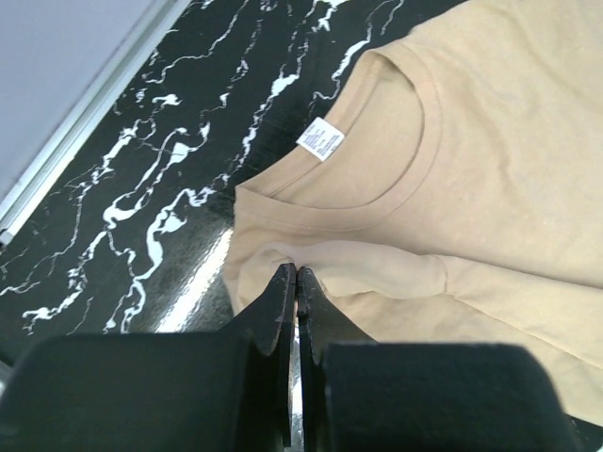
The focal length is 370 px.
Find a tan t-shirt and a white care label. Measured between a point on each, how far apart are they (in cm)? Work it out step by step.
Tan t-shirt: at (448, 223), depth ≈ 32.5 cm
White care label: at (321, 138), depth ≈ 32.2 cm
Difference in the image plane ≈ 13.5 cm
Depth difference = 32.5 − 32.2 = 0.3 cm
Distance = √(difference in the image plane² + depth difference²) = √(13.5² + 0.3²) = 13.5 cm
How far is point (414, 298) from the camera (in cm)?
30.9
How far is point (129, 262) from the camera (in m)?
0.309
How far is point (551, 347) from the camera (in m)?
0.322
